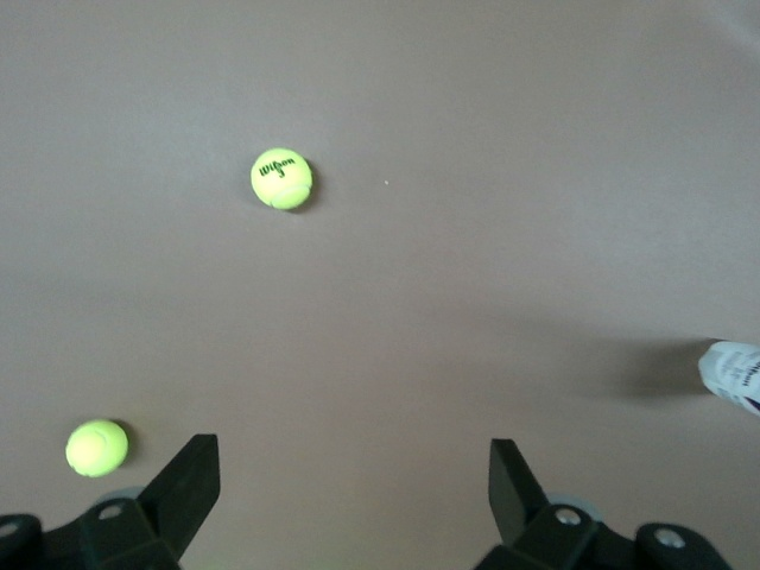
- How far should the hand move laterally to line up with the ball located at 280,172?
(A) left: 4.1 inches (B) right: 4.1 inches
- A
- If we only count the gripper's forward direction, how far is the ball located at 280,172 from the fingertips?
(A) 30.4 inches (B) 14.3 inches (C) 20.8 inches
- B
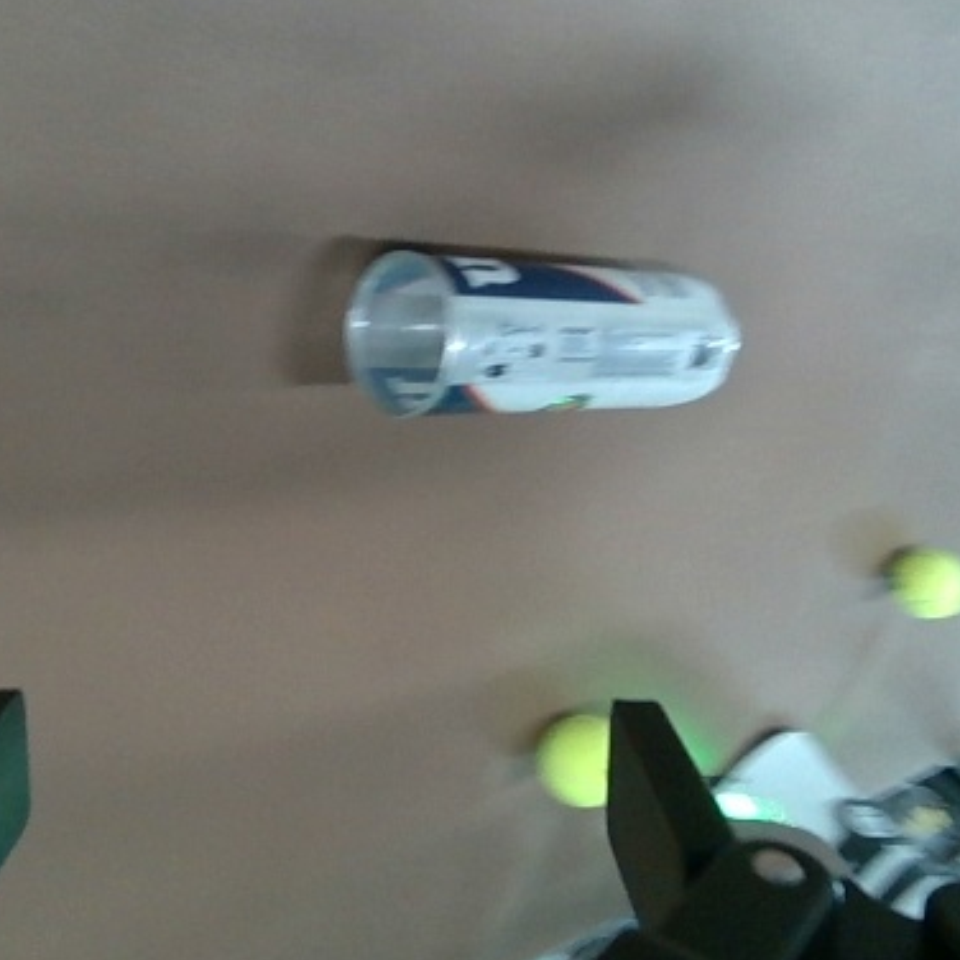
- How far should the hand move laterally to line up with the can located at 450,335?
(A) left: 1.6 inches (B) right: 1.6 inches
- B
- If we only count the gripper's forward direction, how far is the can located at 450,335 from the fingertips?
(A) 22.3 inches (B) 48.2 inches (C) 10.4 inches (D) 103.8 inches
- C
